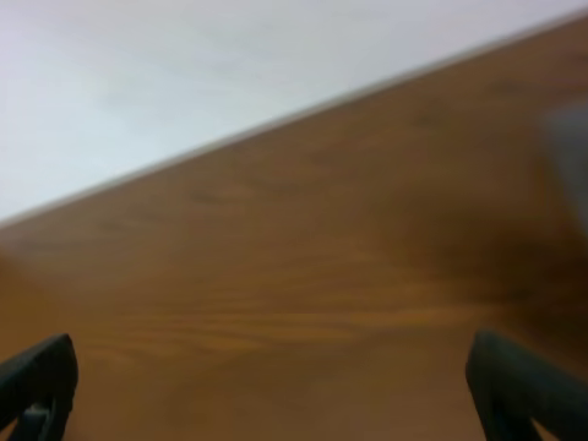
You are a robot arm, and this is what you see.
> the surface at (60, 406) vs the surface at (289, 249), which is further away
surface at (289, 249)
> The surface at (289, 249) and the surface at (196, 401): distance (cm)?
18.9
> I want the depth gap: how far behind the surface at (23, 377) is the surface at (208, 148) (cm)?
54.8
